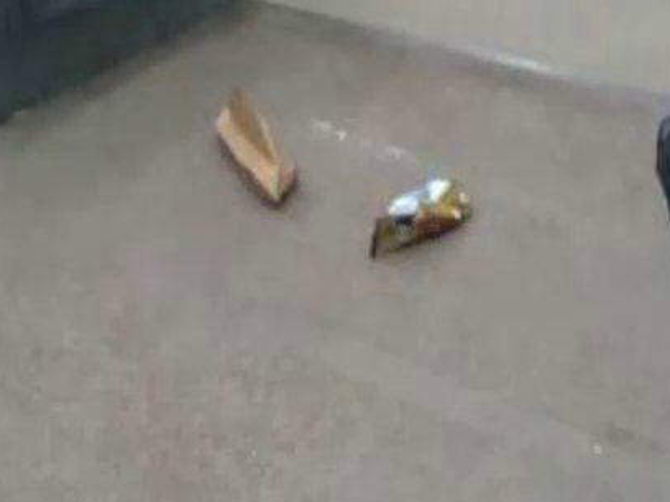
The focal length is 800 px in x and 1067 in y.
Input: distance camera point column 137, row 102
Use m.
Output: ~1.232 m
Input: Depth of point column 48, row 148 from the viewer, in m?
Output: ~1.094 m
Input: For this image, determine the depth of point column 9, row 350. Use m.
Output: ~0.767 m
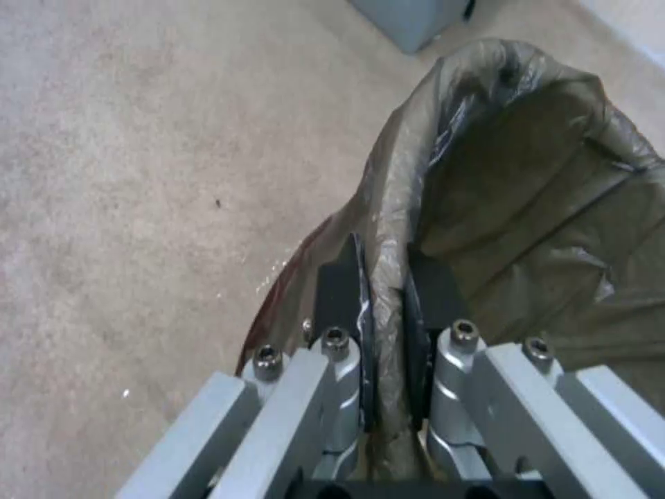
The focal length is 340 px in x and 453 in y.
Input: distance camera point column 204, row 272
Use m.
Output: ~0.413 m
Input: Depth of point column 166, row 172 from the viewer, in m?
Output: ~0.454 m
Input: For this image, determine the depth of point column 82, row 63. Use m.
Output: ~0.492 m
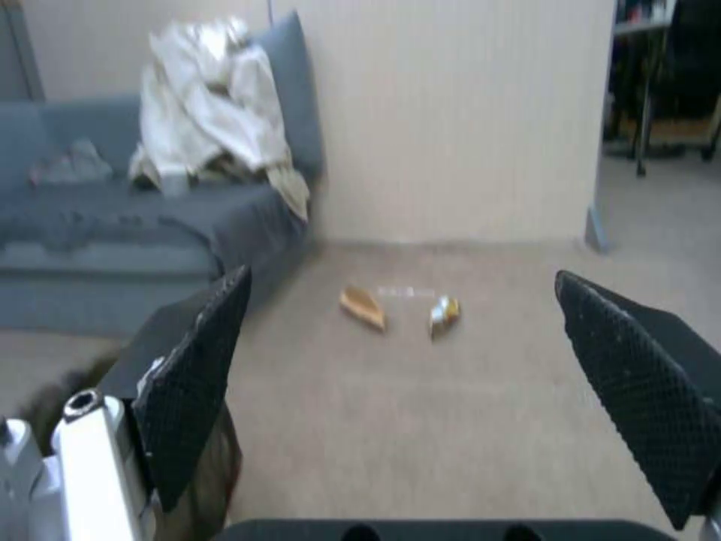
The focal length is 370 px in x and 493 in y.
Input: distance camera point column 457, row 348
Use m.
Output: ~0.955 m
Input: Depth of point column 464, row 152 from the viewer, in m?
Output: ~1.450 m
Input: For this image, determine the depth of point column 356, row 137. Use m.
Output: ~1.522 m
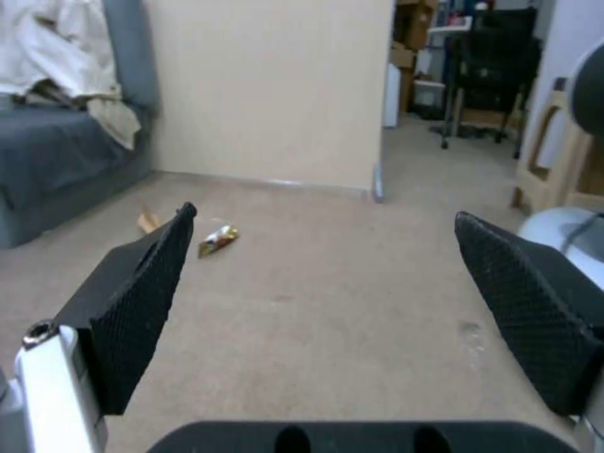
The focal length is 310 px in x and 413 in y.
Input: distance camera point column 219, row 101
Use m.
Output: ~1.474 m
Input: Depth of point column 182, row 122 from the viewer, in m?
Output: ~1.527 m
Input: For this image, determine the depth of point column 194, row 410. Use m.
Output: ~0.552 m
